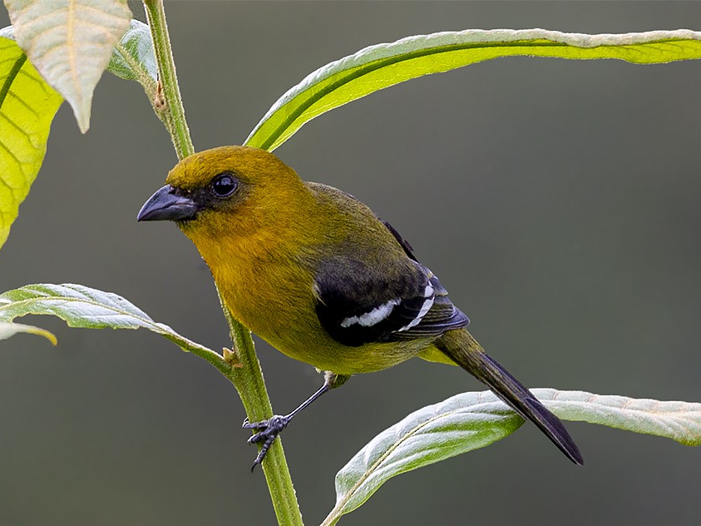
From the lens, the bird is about 390mm away.
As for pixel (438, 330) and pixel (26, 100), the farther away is pixel (438, 330).
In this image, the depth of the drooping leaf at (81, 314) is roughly 301mm.
